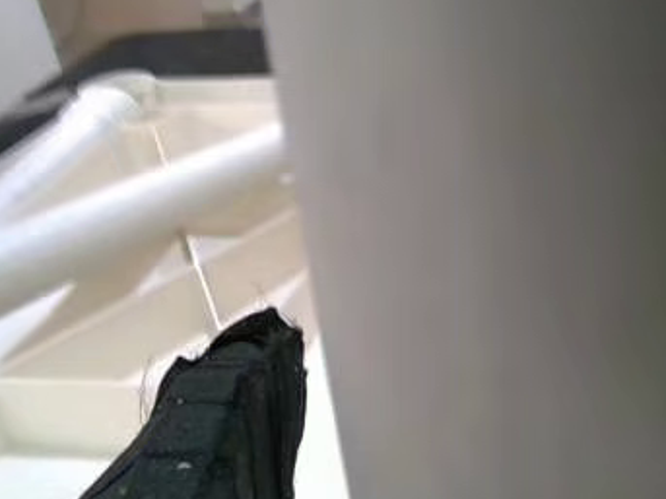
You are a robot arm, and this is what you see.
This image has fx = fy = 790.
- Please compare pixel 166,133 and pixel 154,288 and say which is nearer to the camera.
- The closer one is pixel 154,288.
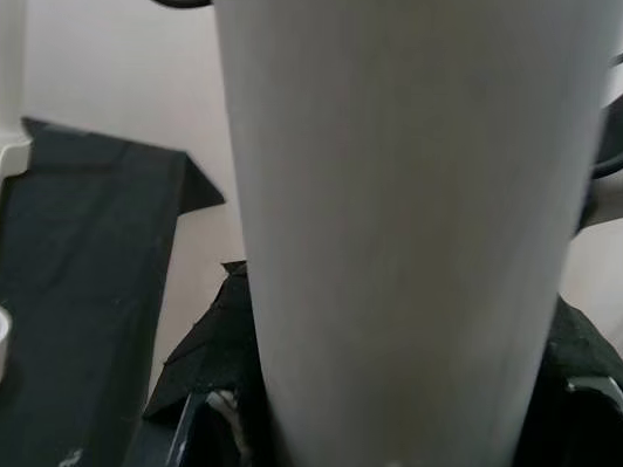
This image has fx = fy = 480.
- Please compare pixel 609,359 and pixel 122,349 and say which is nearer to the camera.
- The closer one is pixel 609,359.
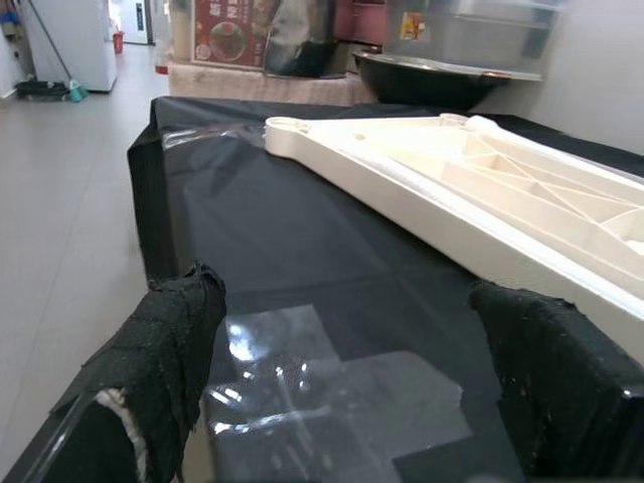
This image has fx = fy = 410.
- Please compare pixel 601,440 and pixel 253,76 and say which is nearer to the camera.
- The closer one is pixel 601,440.
